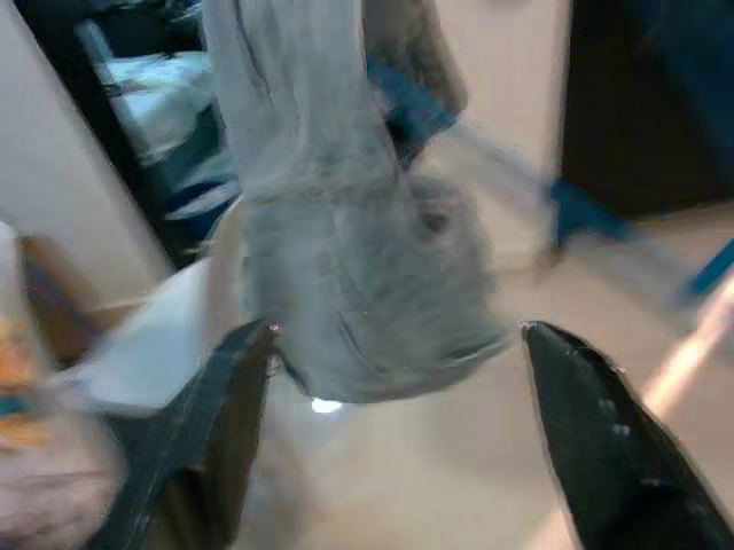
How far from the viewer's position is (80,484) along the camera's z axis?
53.0 centimetres

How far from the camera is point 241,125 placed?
26.9 centimetres

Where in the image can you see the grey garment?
(345, 229)

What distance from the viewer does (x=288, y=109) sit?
237 mm

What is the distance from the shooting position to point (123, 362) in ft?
2.713

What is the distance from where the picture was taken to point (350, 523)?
85.5 cm

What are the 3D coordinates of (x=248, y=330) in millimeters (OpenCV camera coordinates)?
(-25, 12, 97)

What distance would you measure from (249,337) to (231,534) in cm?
3.5

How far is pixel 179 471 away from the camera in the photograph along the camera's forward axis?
6.4 centimetres

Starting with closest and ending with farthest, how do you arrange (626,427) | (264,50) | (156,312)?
1. (626,427)
2. (264,50)
3. (156,312)

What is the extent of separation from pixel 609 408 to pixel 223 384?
0.064 m

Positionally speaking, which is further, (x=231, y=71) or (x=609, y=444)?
(x=231, y=71)

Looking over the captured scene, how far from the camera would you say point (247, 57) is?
246mm

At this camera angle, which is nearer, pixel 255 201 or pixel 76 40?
pixel 255 201

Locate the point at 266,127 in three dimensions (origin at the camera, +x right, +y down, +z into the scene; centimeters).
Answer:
(-5.6, -8.1, 25.3)

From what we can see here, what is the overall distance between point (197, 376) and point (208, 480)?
0.070 ft

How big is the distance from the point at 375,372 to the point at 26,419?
48.2cm

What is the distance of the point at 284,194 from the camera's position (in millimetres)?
255
